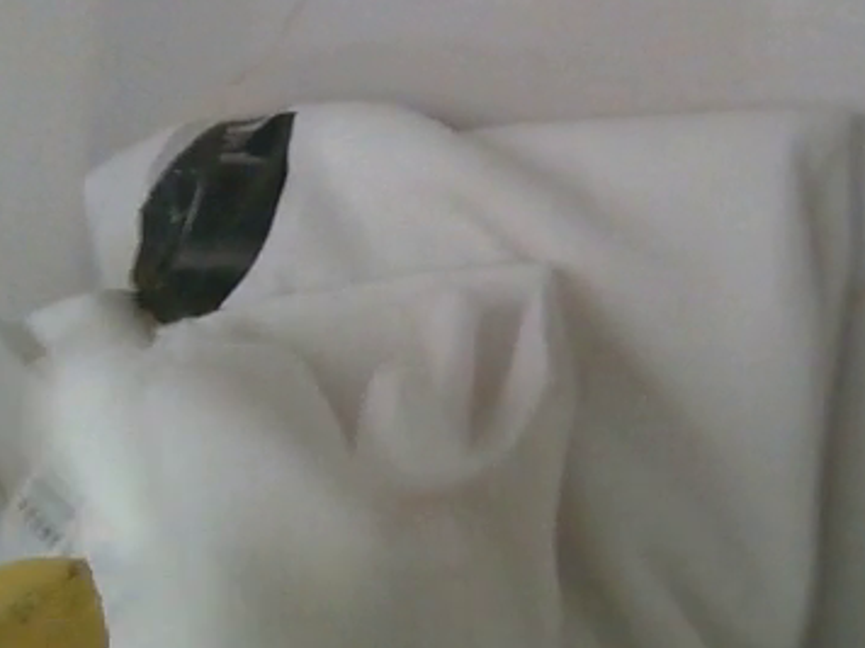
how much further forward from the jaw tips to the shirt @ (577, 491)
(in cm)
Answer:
5 cm.
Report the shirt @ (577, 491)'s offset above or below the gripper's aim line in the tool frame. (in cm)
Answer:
Down 3 cm.
